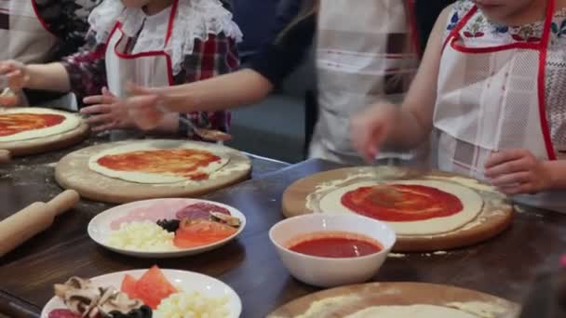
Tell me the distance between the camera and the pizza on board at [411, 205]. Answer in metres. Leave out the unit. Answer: 1.50
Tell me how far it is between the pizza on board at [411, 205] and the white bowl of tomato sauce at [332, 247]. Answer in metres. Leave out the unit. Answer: 0.22
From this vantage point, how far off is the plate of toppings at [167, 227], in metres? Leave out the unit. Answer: 1.39
